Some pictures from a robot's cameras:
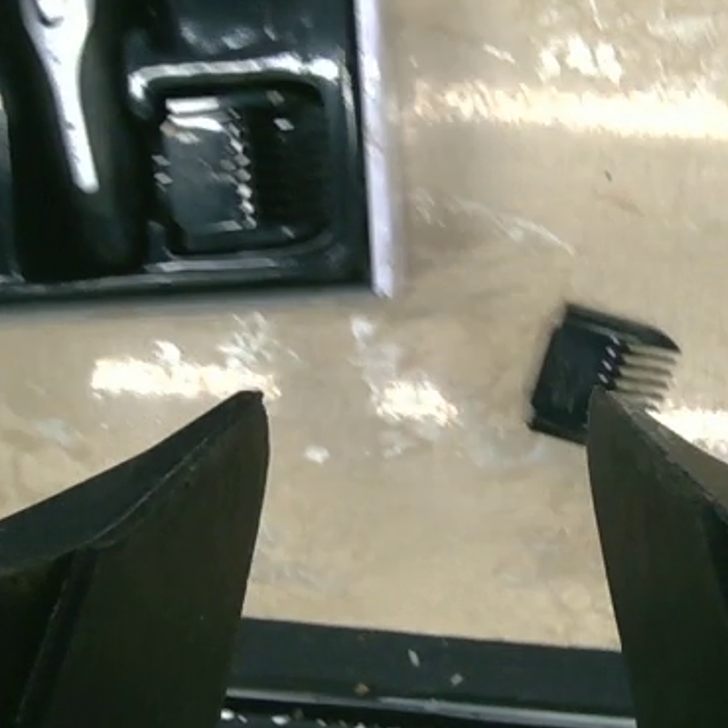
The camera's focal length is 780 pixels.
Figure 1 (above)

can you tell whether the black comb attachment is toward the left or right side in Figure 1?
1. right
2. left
1
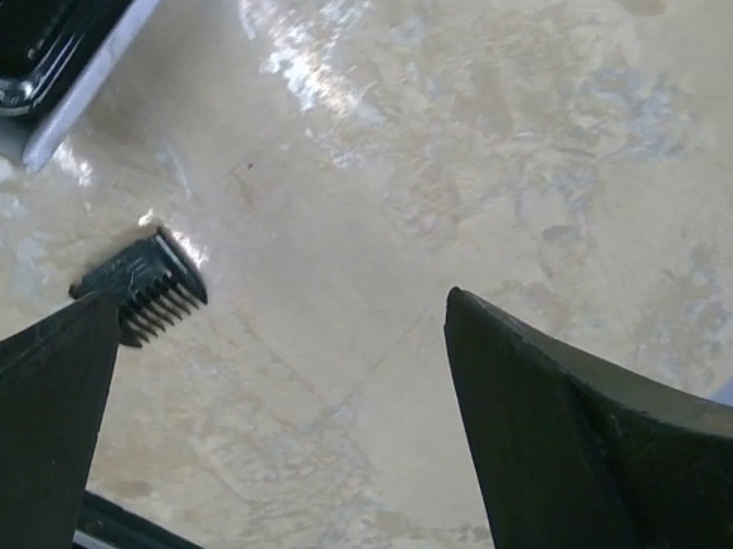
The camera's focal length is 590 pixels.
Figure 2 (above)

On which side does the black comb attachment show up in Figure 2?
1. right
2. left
2
